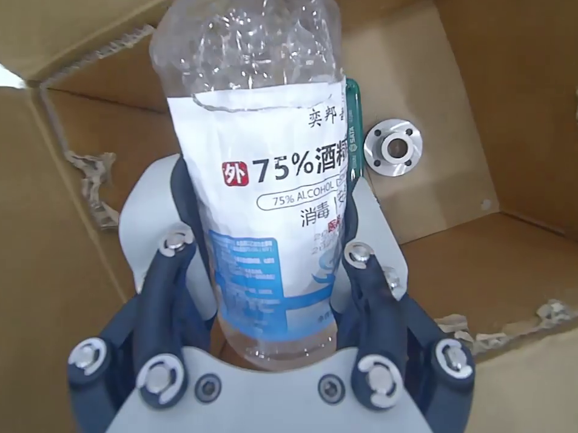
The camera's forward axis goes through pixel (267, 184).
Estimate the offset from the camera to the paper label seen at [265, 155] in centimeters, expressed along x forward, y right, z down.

(8.8, -0.2, -0.9)

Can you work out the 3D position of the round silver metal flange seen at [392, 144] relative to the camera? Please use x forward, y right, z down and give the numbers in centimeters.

(28.1, 11.6, -3.8)

